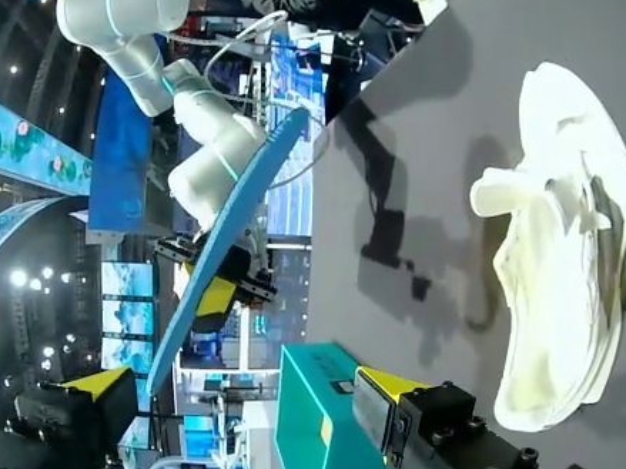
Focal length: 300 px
Operator: Estimate the camera's range to the spot at pixel (210, 367). Roughly is fine. Spell it out.
Robot: Five hundred sixty-one centimetres.
Operator: Estimate how far from the lens the spot at pixel (320, 143) is. Roughly is fine. Spell it out.
Robot: Ninety-five centimetres.
Operator: How far is the spot at pixel (253, 395) away from the spot at pixel (134, 267)? Roughly is fine. Spell it out.
Robot: Three hundred seventy-one centimetres.
Operator: Out of the spot at pixel (134, 267) and the spot at pixel (77, 394), which one is the farther away?
Robot: The spot at pixel (134, 267).
Operator: Assess if the spot at pixel (313, 101) is at a larger distance from the camera than the spot at pixel (59, 164).
Robot: No.
Operator: Tell me the distance from the viewpoint to the spot at pixel (253, 395). Roughly is fine. Spell it out.
Robot: Five hundred sixty centimetres.
